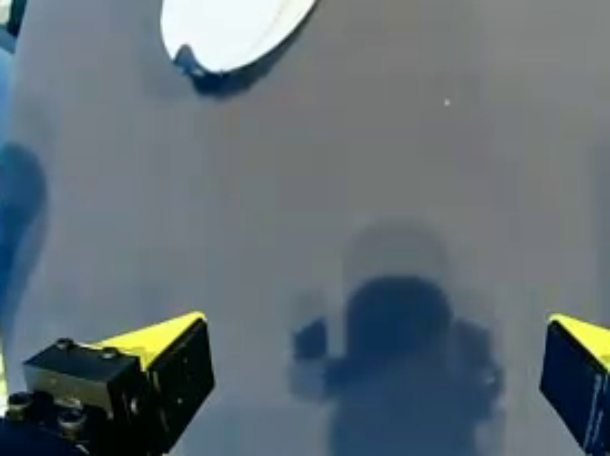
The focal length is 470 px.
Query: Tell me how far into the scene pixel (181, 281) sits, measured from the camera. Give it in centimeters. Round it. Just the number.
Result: 33
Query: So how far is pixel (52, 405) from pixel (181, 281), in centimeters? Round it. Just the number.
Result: 26
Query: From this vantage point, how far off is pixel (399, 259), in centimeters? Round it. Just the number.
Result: 30
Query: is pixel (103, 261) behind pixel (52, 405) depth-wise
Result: Yep.
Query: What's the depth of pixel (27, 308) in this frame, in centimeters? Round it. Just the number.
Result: 36
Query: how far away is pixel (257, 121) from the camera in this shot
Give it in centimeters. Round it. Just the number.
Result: 33
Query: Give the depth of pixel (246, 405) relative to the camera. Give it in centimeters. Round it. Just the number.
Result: 32
